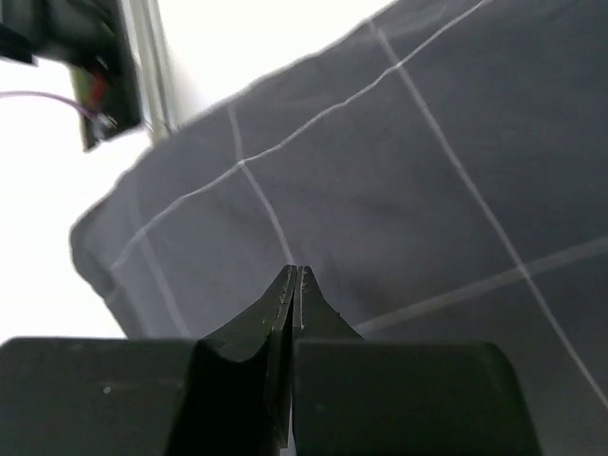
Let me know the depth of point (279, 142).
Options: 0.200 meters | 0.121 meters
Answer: 0.200 meters
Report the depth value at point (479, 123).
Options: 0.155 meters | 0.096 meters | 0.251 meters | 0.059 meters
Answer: 0.155 meters
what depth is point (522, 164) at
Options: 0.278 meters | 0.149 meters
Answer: 0.149 meters
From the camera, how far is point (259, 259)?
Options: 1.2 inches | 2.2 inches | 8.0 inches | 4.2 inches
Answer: 8.0 inches
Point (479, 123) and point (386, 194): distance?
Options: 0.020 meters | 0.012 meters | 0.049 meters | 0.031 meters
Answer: 0.049 meters
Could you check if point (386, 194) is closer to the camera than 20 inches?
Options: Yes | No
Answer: Yes
